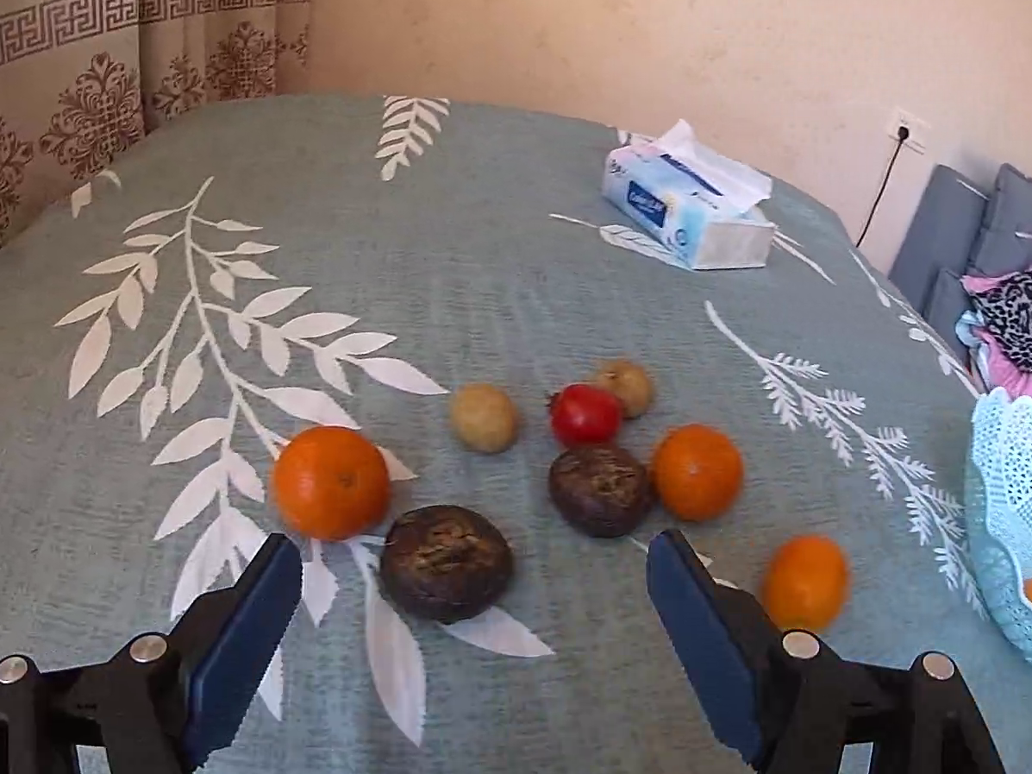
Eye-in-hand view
required jaw opening for the big orange near (332, 482): 39mm
the red fruit near (585, 415)-the big orange near (332, 482) closer to camera: the big orange
viewer distance to the dark brown wrinkled round fruit near (446, 562): 154mm
d(the dark brown wrinkled round fruit near (446, 562), the big orange near (332, 482)): 43mm
